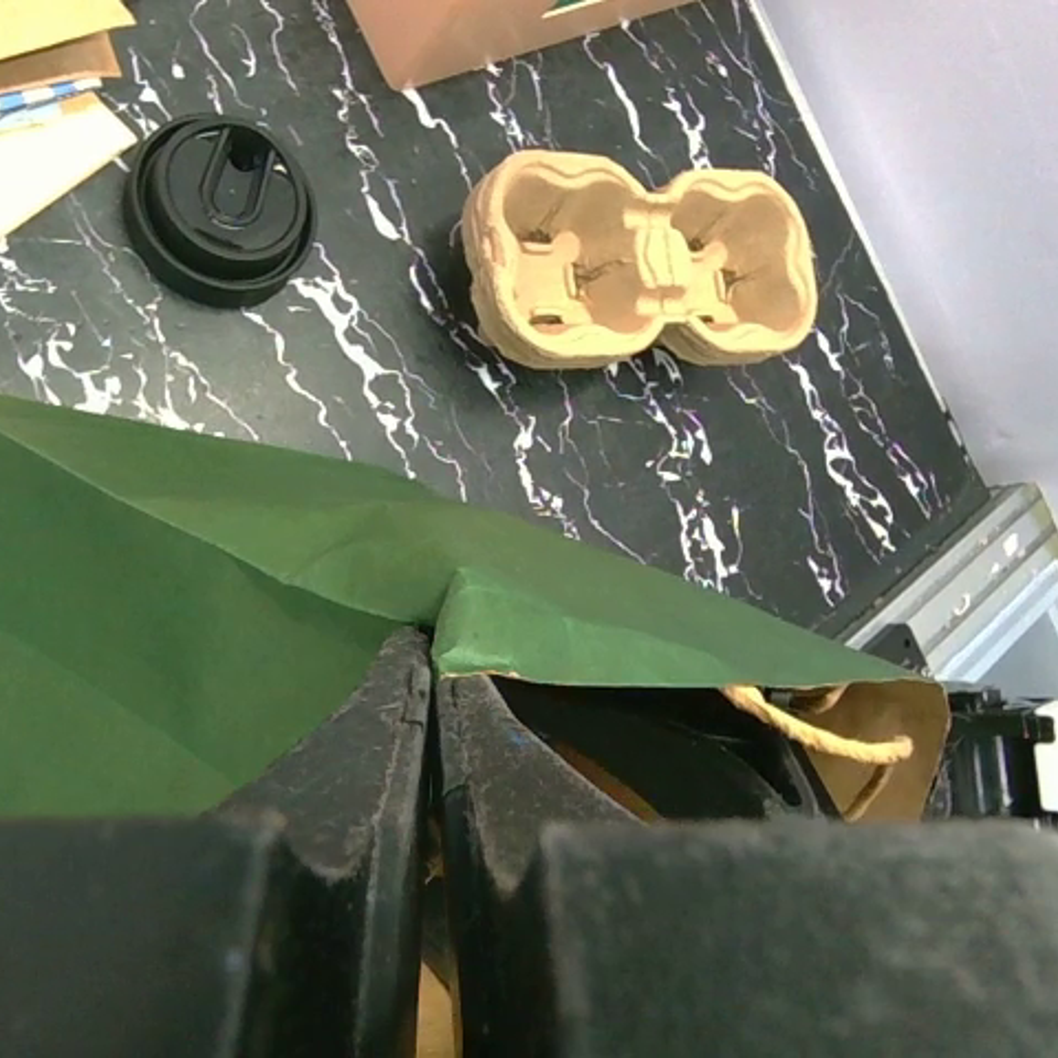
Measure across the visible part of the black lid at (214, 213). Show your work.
Actual size ≈ 8.6 cm
Edges: (161, 281), (274, 140)
Apparent size = sqrt((274 - 161)^2 + (281 - 140)^2) = 181 px
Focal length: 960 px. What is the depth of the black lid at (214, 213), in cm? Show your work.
Distance from the camera = focal length * actual size / apparent size = 960 * 8.6 / 181 = 45.6 cm
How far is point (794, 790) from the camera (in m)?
0.175
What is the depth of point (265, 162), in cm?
44.8
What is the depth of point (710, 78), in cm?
62.9
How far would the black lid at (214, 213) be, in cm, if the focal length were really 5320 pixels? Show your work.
Distance from the camera = focal length * actual size / apparent size = 5320 * 8.6 / 181 = 252.8 cm
